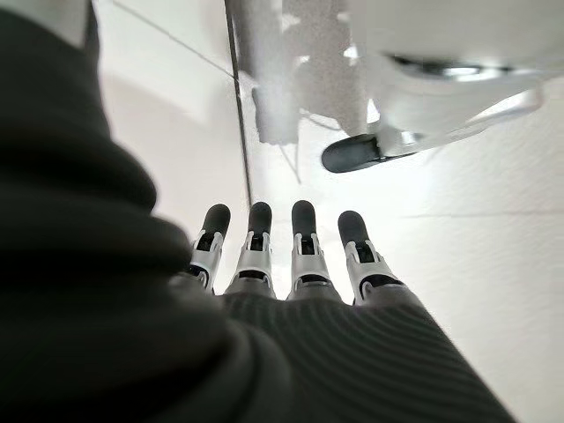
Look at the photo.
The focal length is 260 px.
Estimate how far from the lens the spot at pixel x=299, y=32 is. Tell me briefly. Close to 49.9 cm.
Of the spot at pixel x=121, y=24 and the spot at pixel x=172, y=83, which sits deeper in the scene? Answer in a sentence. The spot at pixel x=172, y=83 sits farther back.
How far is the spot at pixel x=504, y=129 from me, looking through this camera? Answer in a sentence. Its depth is about 45.1 cm.
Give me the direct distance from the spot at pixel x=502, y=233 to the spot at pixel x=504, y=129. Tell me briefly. Around 18.6 cm, point to point.
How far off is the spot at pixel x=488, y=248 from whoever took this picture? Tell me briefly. Around 49.1 cm.
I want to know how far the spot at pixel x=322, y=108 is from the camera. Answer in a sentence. The spot at pixel x=322, y=108 sits about 52.2 cm away.
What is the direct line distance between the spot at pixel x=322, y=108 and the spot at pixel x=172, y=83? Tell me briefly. Straight line: 31.0 cm.
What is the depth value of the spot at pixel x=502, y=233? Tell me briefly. Roughly 47.9 cm from the viewpoint.
